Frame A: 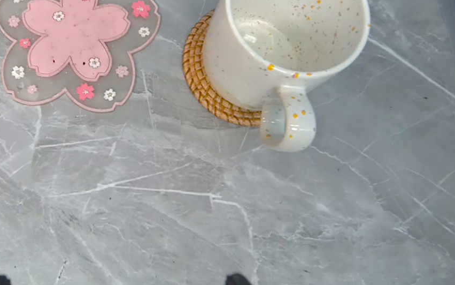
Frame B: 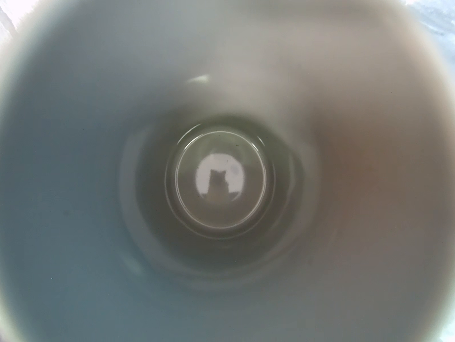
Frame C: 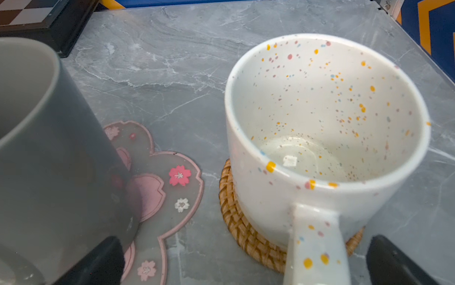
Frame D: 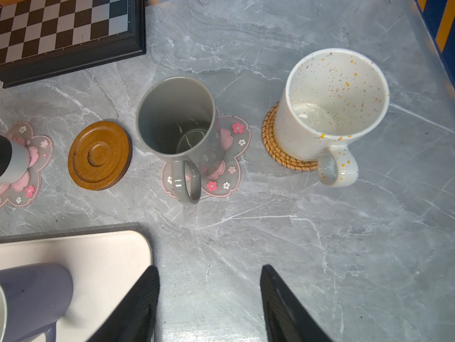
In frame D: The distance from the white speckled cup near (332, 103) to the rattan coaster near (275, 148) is 88 millimeters.
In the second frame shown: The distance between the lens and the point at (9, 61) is 58 millimeters.
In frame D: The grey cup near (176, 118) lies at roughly 240 millimeters from the camera.
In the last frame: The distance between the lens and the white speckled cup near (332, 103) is 259 millimeters.
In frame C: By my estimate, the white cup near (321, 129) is 178 millimeters from the camera.
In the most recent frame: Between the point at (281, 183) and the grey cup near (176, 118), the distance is 164 millimeters.
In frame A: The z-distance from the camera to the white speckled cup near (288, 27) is 323 millimeters.
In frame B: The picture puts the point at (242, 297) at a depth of 103 millimeters.
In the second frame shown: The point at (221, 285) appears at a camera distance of 79 millimeters.
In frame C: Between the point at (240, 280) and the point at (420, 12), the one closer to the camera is the point at (240, 280).
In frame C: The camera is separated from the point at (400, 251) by 83 millimeters.
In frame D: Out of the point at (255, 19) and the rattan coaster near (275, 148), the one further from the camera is the point at (255, 19).
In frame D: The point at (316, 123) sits 275 millimeters from the camera.
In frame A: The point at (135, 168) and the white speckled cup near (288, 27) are 170 millimeters apart.
